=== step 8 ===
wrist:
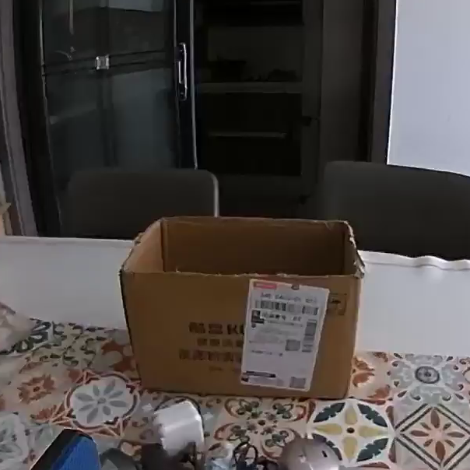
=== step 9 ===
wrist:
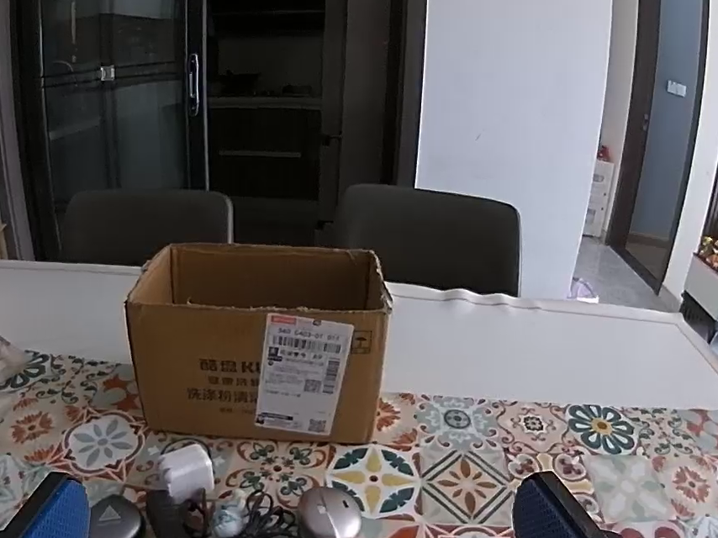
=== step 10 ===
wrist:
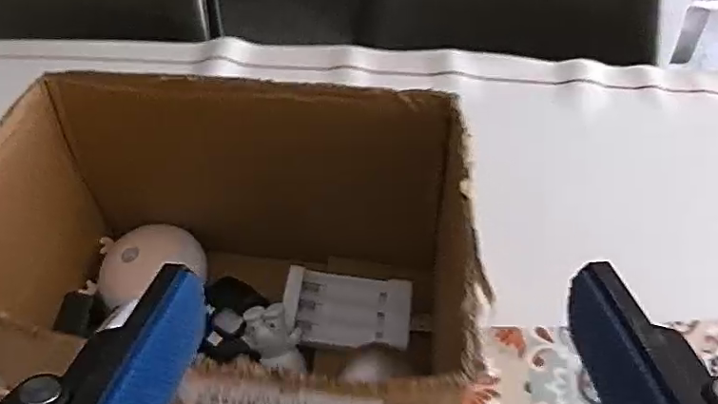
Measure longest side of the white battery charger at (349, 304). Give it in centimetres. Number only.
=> 7.6
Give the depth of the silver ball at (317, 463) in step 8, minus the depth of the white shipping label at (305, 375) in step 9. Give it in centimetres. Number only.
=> -6.7
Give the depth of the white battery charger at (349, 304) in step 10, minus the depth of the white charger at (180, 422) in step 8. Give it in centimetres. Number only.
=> -9.4
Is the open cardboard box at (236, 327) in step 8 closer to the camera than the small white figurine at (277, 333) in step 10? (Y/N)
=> N
